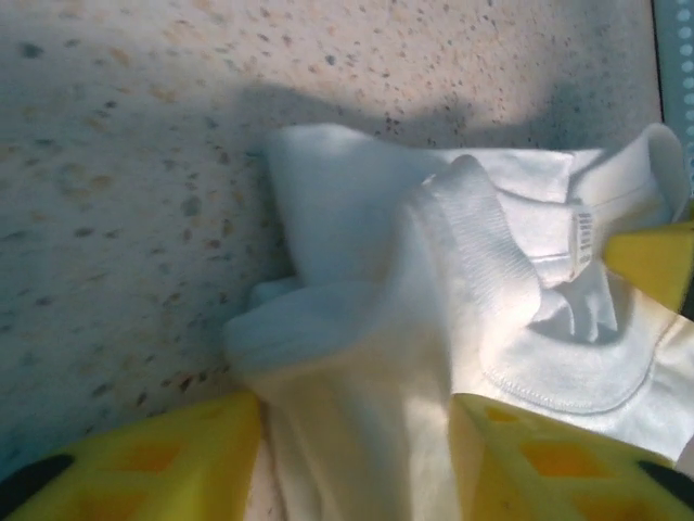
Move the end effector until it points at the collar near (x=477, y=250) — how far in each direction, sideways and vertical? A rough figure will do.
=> Right: 35 millimetres, up: 20 millimetres.
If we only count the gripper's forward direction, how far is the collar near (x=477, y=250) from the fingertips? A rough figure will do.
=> Around 42 millimetres.
